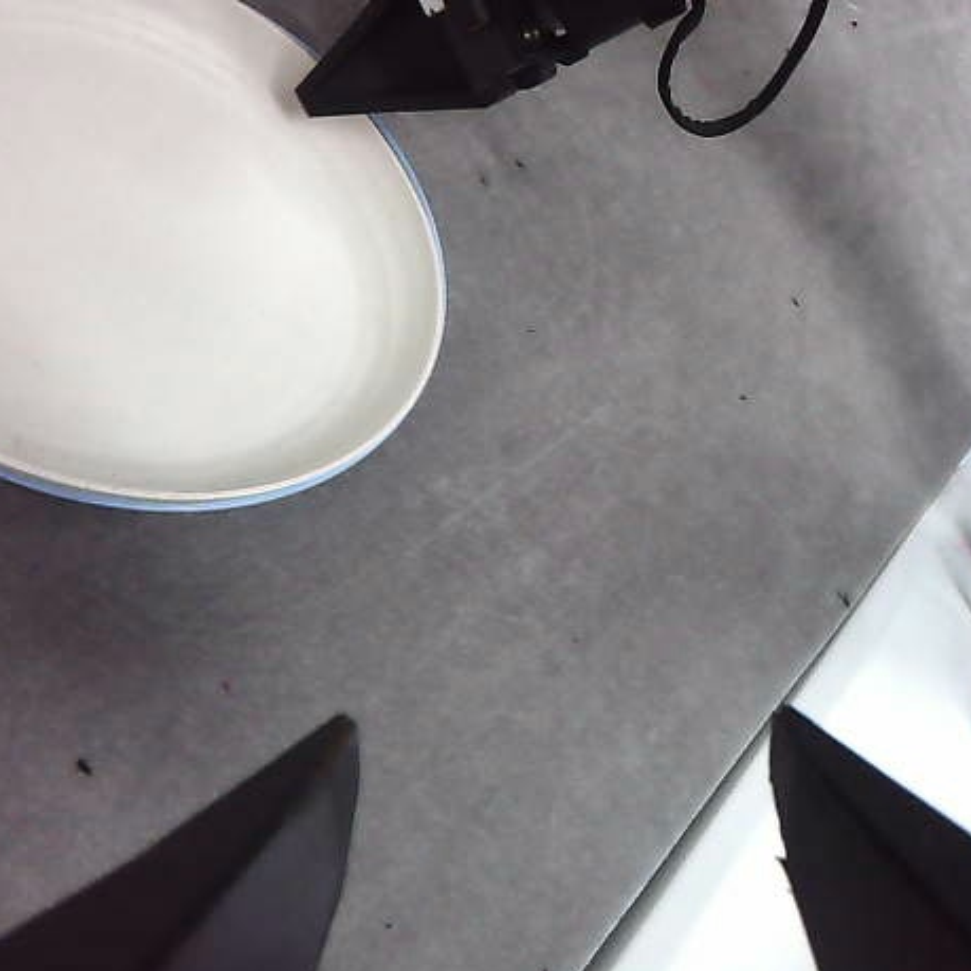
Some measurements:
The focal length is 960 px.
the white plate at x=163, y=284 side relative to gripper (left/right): Left
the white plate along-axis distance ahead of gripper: 8.3 inches
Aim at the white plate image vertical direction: Up
